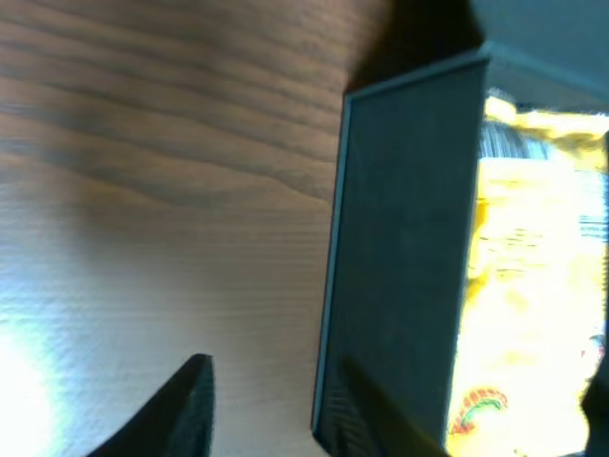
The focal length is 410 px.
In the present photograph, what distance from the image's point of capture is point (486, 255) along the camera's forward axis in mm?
167

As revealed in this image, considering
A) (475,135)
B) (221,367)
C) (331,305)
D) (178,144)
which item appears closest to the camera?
(475,135)

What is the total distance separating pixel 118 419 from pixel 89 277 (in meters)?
0.065

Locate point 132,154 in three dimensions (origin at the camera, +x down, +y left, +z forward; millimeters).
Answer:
(-31, 71, 164)

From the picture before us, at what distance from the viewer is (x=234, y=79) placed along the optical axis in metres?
0.182

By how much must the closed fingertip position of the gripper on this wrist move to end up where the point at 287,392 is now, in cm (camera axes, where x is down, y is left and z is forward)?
(5.1, 0.0, 11.8)

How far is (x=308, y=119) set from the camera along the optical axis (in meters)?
0.203

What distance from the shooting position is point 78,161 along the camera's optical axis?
15.4 centimetres

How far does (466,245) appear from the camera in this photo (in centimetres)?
14.9

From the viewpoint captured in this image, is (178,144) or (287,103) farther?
(287,103)

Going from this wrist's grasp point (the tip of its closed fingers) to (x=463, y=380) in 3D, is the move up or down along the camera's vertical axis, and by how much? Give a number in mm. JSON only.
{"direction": "down", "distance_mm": 27}

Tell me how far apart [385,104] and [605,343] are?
252mm

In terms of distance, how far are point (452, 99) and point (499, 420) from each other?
13.7 centimetres

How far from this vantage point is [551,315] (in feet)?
0.606

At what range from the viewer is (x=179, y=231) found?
177 mm

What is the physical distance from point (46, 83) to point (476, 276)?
181 mm

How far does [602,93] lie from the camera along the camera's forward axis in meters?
0.181

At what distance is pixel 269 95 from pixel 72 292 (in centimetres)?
12.1

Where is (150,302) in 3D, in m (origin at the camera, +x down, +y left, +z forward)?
(0.032, 0.067, 0.174)

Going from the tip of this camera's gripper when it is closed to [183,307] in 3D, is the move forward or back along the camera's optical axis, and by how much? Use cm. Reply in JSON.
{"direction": "forward", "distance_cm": 8.7}

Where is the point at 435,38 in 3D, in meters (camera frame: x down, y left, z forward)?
(-0.106, -0.073, 0.237)

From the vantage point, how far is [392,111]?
18.4cm

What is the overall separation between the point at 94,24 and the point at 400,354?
0.588 feet

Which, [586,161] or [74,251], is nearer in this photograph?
[74,251]

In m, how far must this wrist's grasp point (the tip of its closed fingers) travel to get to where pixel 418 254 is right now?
0.093

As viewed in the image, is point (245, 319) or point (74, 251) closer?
point (74, 251)

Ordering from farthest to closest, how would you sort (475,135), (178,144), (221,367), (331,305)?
(331,305) → (221,367) → (178,144) → (475,135)
